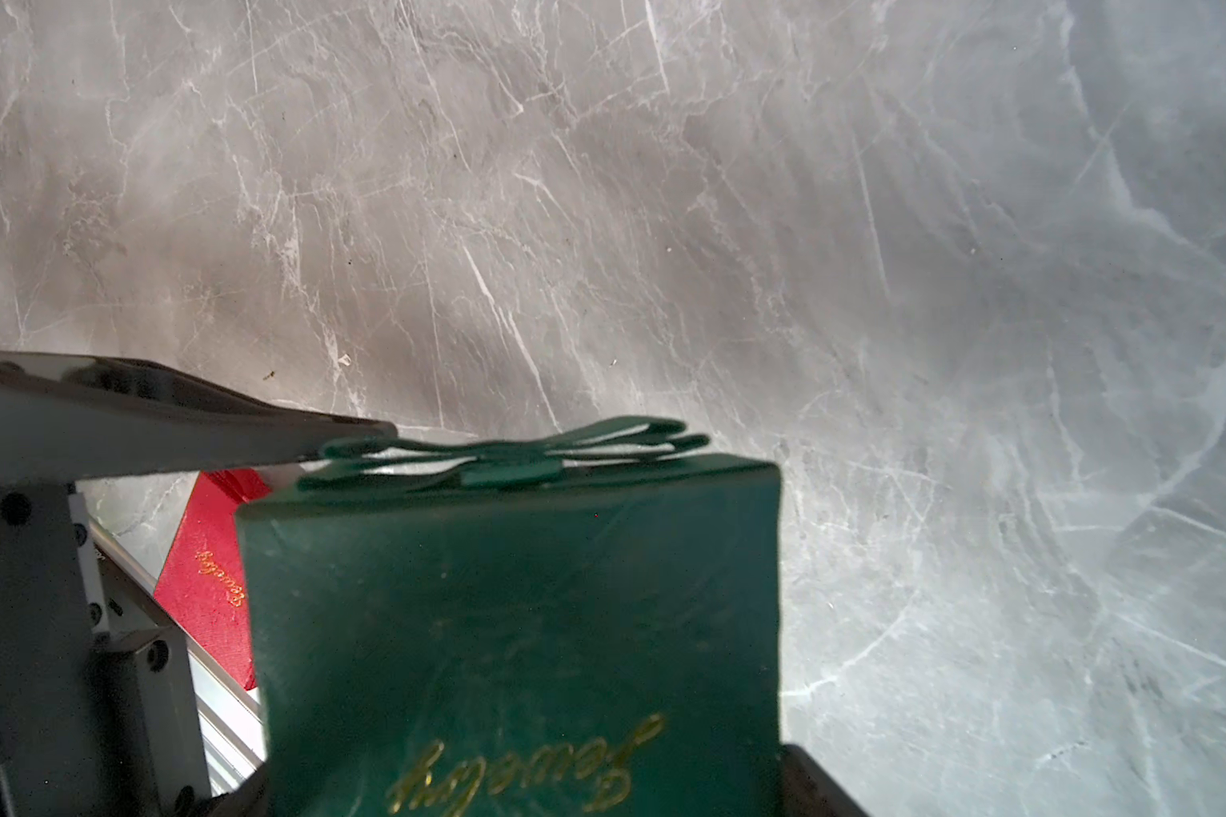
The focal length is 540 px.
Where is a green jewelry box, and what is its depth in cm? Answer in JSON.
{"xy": [516, 618], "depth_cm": 8.1}
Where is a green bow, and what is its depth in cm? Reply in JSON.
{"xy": [484, 471], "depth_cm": 8.3}
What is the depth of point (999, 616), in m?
0.213
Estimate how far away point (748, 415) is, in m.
0.238
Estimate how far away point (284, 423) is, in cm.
10.6
